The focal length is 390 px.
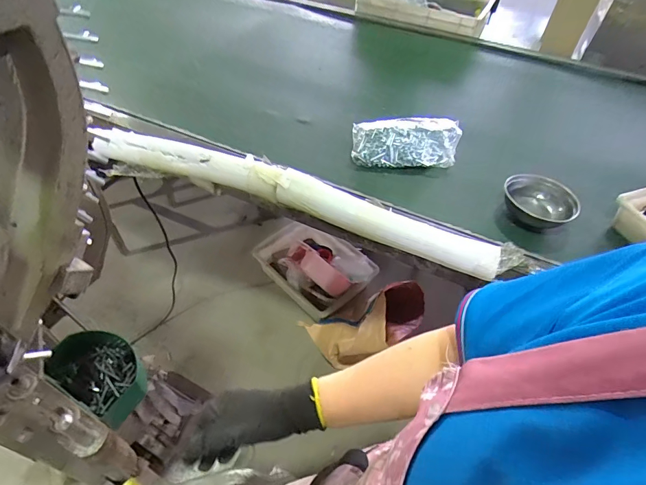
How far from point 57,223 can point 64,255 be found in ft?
0.080

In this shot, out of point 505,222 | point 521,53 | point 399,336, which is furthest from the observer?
point 521,53

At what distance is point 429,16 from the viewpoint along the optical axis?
181.0 centimetres

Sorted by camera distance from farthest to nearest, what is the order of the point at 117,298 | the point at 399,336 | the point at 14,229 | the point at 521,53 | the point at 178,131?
1. the point at 117,298
2. the point at 521,53
3. the point at 399,336
4. the point at 178,131
5. the point at 14,229

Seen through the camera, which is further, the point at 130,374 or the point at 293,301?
the point at 293,301

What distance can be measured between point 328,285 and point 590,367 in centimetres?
149.2

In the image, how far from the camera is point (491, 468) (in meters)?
0.184

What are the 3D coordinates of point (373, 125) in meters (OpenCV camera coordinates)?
(0.131, -0.302, 0.997)

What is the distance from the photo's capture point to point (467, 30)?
1.691m

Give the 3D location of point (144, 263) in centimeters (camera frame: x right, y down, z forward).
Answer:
(-86.4, 10.2, 186.7)

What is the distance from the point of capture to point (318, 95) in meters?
1.202

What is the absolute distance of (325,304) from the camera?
167.8 centimetres

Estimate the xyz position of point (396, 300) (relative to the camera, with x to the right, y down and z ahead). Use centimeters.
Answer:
(27.6, 21.8, 144.6)

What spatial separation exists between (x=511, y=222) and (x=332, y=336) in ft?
2.825

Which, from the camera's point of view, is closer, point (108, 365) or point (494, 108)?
point (108, 365)

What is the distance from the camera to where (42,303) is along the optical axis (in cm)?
27.1

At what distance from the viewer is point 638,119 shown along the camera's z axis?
127.2cm

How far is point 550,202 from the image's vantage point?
90.0 cm

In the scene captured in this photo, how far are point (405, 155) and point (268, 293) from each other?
3.370 ft

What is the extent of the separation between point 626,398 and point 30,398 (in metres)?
0.609

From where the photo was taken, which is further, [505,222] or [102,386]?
[505,222]

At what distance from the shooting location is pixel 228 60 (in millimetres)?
1233
